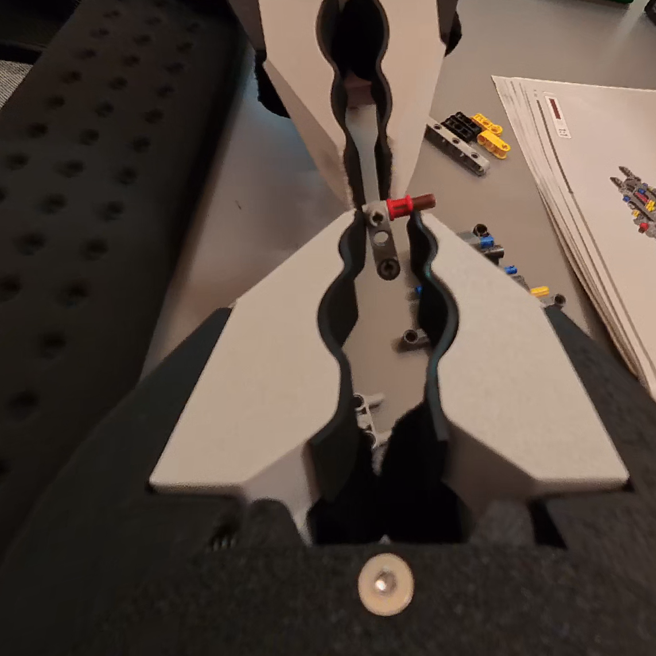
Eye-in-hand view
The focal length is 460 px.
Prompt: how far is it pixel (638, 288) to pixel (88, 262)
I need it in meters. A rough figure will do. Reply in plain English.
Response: The Euclidean distance from pixel (638, 288) to pixel (88, 262) measures 0.27 m.

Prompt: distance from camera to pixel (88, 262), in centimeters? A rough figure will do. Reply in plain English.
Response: Pixel (88, 262) has a depth from the camera of 20 cm.

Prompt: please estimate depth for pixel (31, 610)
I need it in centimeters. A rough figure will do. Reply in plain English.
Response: From where the picture was taken, pixel (31, 610) is about 6 cm away.

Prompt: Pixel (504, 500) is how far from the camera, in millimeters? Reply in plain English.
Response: From the viewpoint of this photo, pixel (504, 500) is 66 mm away.

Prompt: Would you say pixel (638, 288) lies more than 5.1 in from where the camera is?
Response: yes

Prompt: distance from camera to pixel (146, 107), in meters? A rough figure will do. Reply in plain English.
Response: The distance from the camera to pixel (146, 107) is 0.25 m.

